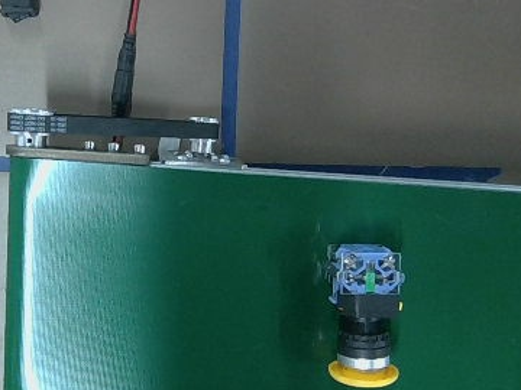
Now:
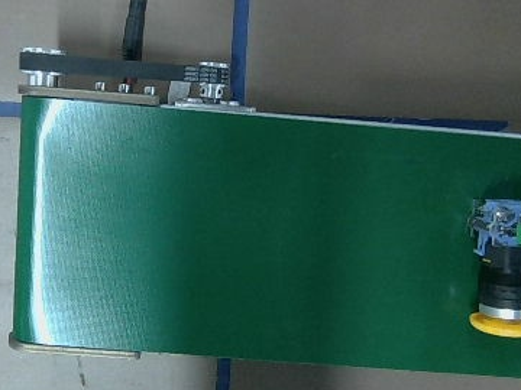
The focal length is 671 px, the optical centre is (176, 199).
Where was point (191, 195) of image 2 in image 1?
[183, 254]
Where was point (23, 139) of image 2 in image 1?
[12, 200]
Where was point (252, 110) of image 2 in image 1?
[243, 167]
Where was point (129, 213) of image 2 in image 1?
[120, 273]
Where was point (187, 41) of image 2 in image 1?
[176, 93]
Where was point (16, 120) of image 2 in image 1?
[5, 176]
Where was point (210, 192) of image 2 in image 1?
[202, 251]
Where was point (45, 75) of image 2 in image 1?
[33, 136]
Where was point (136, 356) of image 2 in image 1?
out of view
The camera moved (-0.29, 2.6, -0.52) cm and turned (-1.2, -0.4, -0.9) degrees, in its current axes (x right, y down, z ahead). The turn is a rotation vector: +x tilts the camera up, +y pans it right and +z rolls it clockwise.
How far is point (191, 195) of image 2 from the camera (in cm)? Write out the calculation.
Match in image 1: (183, 254)
Lens distortion: small
With the camera's turn undone = (183, 254) rotated by (1.2, 0.4, 0.9) degrees = (187, 240)
Shift in y = 240 − 195 = 45 px
Pixels from centre = 240 − 199 = 41 px
Depth = (focal length × move down − pixels from centre × move ahead) / shift = (671 × 2.6 − 41 × (-0.52)) / 45 = (1744.6 − (-21.32)) / 45 = 1765.92 / 45 = 39.2 cm
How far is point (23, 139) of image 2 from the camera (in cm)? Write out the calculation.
Match in image 1: (12, 200)
Lens distortion: small
With the camera's turn undone = (12, 200) rotated by (1.2, 0.4, 0.9) degrees = (17, 183)
Shift in y = 183 − 139 = 44 px
Pixels from centre = 183 − 199 = -16 px
Depth = (focal length × move down − pixels from centre × move ahead) / shift = (671 × 2.6 − (-16) × (-0.52)) / 44 = (1744.6 − 8.32) / 44 = 1736.28 / 44 = 39.5 cm
